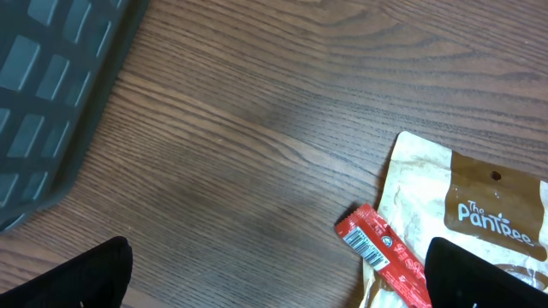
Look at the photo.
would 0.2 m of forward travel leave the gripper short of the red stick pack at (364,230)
Nope
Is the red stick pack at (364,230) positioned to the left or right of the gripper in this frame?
Right
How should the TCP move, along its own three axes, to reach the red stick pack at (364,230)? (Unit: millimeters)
67 mm to the right; 69 mm down; 90 mm forward
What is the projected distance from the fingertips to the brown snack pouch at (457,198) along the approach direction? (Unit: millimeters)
96 mm
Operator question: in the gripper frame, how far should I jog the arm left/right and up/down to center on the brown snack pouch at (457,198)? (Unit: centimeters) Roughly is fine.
13 cm to the right; 4 cm down
